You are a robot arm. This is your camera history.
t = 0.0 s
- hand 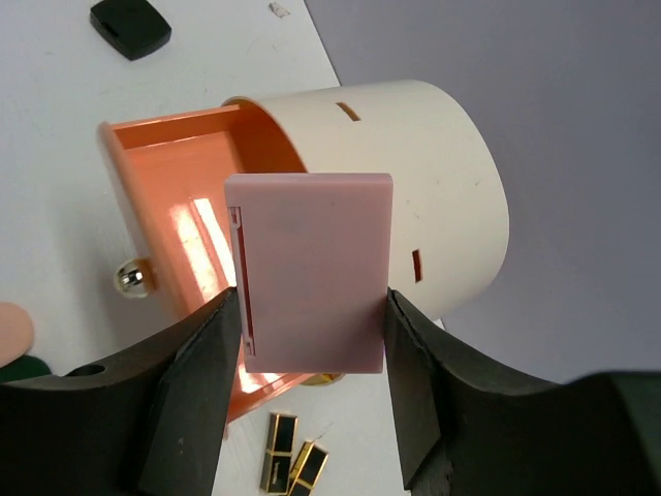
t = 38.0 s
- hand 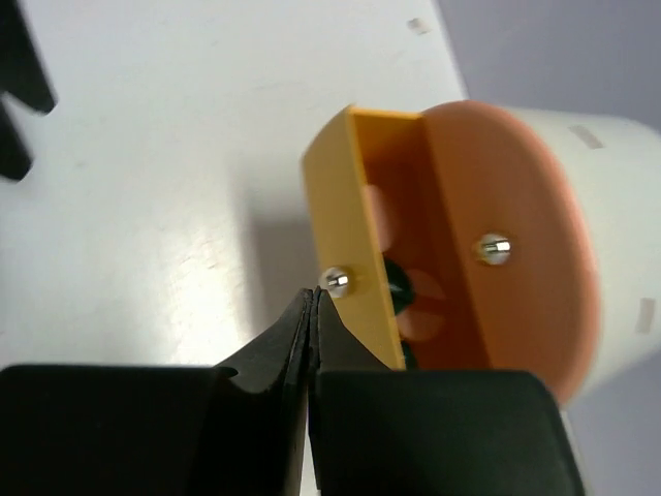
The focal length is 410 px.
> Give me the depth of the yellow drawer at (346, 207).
approximately 26.8 cm
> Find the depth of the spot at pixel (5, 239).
approximately 30.5 cm
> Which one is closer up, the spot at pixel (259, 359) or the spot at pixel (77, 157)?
the spot at pixel (259, 359)
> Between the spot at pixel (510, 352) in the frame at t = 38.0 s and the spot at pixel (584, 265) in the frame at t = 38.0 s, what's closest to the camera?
the spot at pixel (584, 265) in the frame at t = 38.0 s
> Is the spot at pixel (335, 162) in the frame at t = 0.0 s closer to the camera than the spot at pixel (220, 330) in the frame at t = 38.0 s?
yes
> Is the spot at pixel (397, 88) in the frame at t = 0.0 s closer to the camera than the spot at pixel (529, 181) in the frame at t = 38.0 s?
no
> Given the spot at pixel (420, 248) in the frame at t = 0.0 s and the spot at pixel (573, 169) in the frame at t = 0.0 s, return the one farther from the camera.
the spot at pixel (573, 169) in the frame at t = 0.0 s
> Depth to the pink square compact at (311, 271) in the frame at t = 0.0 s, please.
approximately 13.3 cm
